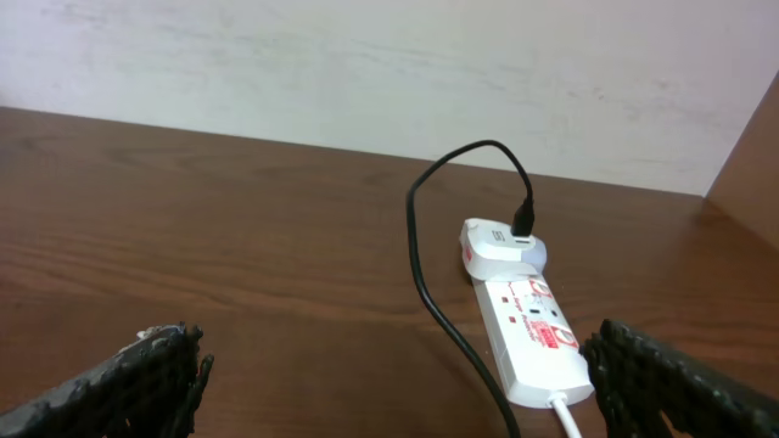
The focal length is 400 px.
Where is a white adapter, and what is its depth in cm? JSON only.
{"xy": [542, 364], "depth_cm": 27.2}
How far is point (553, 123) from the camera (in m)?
0.582
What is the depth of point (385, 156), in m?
0.609
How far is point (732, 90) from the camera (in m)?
0.550
